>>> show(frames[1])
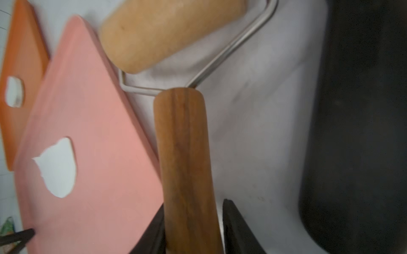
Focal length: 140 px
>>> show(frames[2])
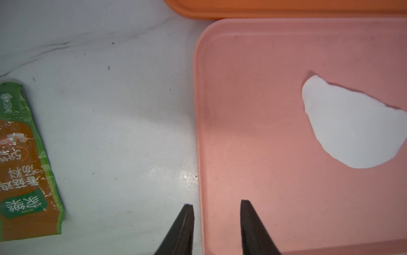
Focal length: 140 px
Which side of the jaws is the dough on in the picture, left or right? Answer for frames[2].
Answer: right
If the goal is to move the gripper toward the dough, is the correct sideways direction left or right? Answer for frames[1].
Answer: left
